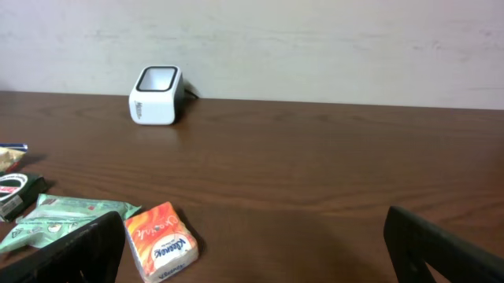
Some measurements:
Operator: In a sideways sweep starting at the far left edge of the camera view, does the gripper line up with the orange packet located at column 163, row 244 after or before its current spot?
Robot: before
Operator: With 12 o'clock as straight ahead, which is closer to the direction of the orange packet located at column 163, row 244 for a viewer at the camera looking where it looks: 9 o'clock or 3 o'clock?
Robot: 9 o'clock
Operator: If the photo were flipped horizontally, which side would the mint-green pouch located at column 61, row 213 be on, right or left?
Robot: right
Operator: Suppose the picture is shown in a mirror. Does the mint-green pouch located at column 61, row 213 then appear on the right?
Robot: yes
